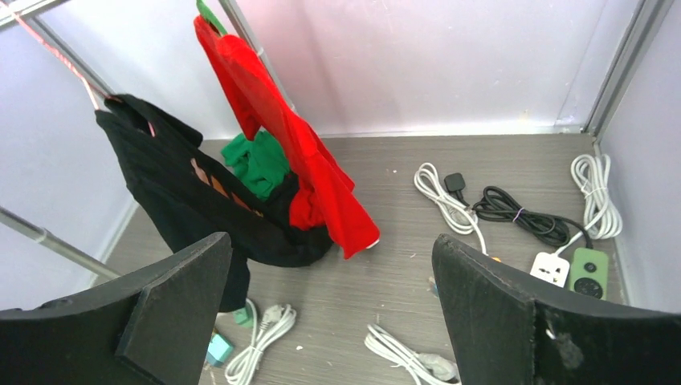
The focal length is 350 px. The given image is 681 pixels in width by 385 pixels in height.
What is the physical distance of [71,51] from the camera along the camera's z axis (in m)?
0.857

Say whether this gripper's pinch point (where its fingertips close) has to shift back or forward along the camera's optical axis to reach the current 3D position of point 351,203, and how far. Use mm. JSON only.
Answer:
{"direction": "forward", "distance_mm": 356}

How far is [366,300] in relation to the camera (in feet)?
2.126

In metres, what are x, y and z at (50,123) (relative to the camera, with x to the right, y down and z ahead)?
(-0.699, -0.178, 0.839)

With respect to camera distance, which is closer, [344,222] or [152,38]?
[344,222]

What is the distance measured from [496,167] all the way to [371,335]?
1.405 ft

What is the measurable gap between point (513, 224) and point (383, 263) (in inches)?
9.98

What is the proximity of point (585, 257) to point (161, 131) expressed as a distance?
0.716 metres

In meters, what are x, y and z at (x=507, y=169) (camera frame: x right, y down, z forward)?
(0.354, -0.056, 0.716)

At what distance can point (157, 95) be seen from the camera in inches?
36.98

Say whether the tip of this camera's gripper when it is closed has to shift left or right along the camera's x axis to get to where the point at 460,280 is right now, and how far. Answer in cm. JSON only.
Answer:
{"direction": "right", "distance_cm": 4.4}

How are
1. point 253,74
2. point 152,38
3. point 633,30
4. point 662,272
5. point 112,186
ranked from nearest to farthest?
point 253,74, point 662,272, point 633,30, point 152,38, point 112,186

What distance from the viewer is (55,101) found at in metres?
0.844

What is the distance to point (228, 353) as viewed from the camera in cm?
65.4

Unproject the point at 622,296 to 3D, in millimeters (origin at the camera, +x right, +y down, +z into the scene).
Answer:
(468, 163, 561)

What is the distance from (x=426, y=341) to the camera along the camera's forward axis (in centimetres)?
58.3

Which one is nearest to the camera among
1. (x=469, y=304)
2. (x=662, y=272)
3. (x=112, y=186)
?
(x=469, y=304)

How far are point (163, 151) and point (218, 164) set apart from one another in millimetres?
263

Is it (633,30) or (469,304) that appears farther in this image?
(633,30)

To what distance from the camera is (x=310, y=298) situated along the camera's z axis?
680 millimetres

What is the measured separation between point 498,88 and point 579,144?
7.90 inches

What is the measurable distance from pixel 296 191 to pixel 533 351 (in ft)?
2.320

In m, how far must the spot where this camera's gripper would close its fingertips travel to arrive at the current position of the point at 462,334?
0.063

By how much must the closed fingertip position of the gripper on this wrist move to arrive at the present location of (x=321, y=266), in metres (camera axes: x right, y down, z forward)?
(-0.027, 0.125, 0.561)

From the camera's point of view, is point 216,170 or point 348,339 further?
point 216,170

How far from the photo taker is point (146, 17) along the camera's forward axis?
2.423ft

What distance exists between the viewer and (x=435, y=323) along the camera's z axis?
593 mm
